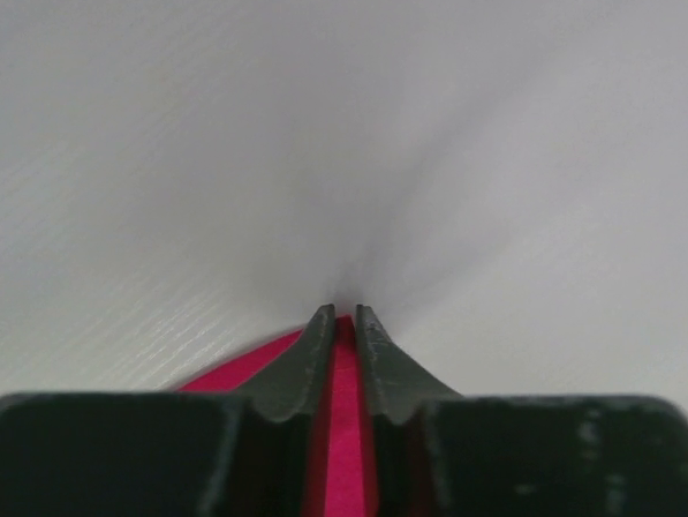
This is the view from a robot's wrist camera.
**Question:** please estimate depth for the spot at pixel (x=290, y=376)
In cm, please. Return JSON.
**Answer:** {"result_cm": 8.9}

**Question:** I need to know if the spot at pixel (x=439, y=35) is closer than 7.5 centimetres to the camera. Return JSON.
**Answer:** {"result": false}

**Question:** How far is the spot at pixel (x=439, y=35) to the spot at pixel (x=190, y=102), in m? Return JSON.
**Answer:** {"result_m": 0.079}

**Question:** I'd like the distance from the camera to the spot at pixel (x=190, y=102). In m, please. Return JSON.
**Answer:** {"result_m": 0.138}

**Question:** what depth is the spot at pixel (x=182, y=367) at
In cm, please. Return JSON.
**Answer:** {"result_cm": 15.4}

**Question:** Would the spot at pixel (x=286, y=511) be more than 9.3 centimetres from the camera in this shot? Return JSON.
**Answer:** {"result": false}

